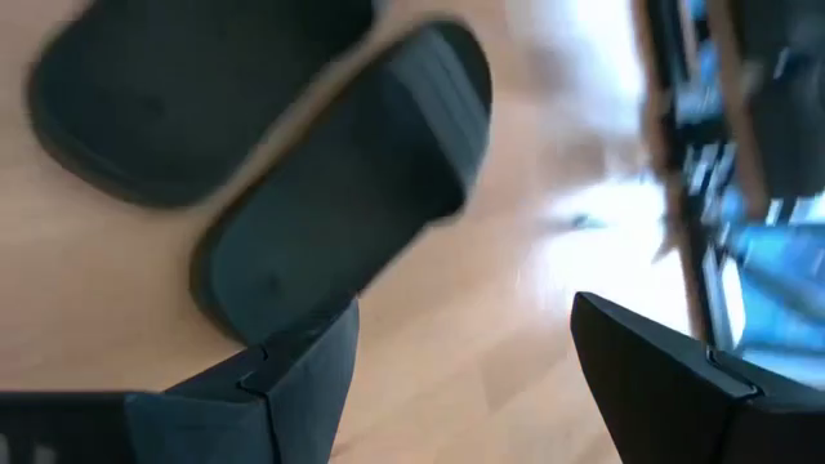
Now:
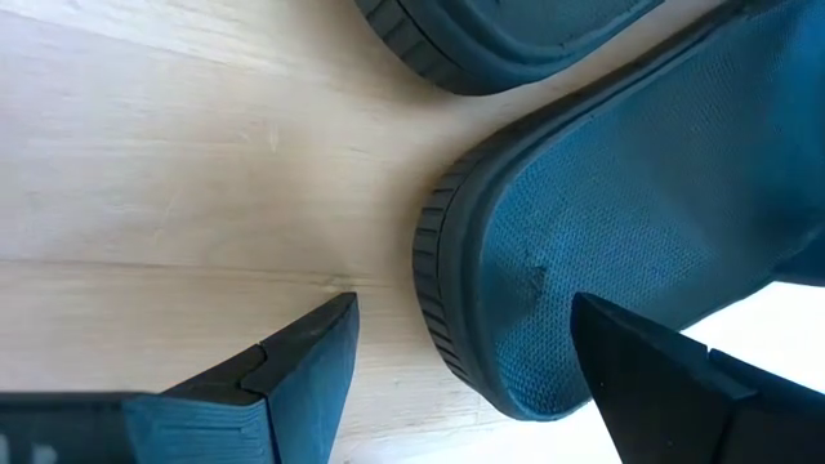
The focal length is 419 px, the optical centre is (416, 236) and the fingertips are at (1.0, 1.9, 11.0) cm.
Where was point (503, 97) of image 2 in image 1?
[210, 202]
